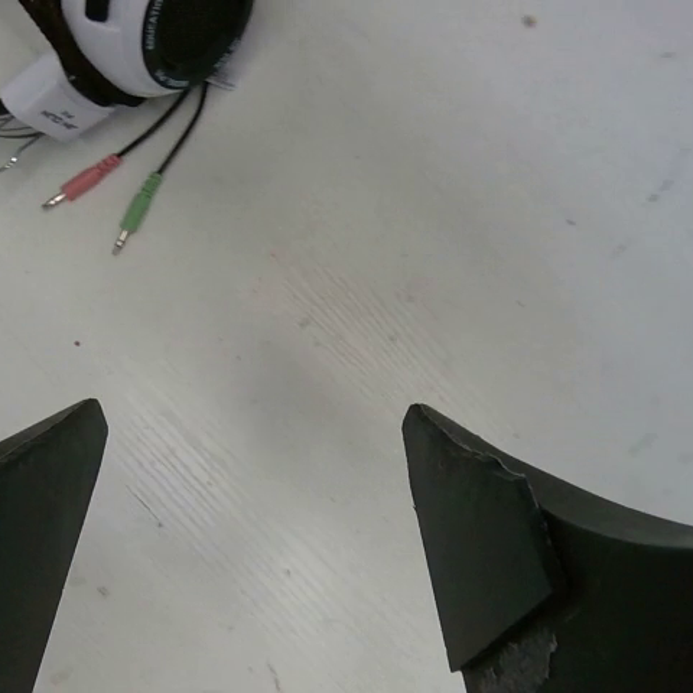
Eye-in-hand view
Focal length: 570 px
Q1. what's the side-to-side gap from the fingers to the red plug located at [81, 181]
Use millimetres.
A1. 97 left

Q2. How far in the gripper's pointing direction does the green plug located at [140, 202] lie beyond the fingertips in millimetres? Number only.
A2. 166

Q3. In the direction the gripper is pointing, how far off is the white earcup located at [124, 38] in millimetres? Number only.
A3. 157

Q4. The green plug located at [140, 202], left of the hand or right of it?
A4. left

Q5. In the left-right direction, how far is the white earcup located at [124, 38] from the fingers in millimetres?
A5. 55 left

